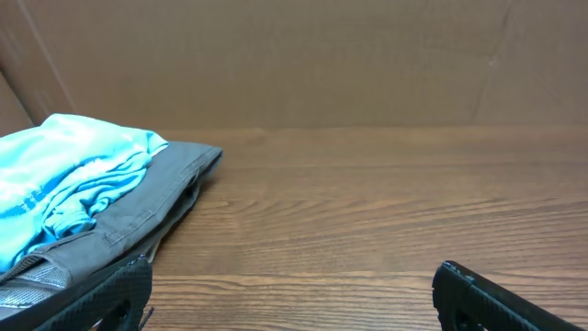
Pick left or right: which side of the light blue garment seen at column 74, row 161 is the hand on in the photo?
A) right B) left
A) right
The grey garment seen at column 156, row 203 left or right of gripper?
A) right B) left
B) left
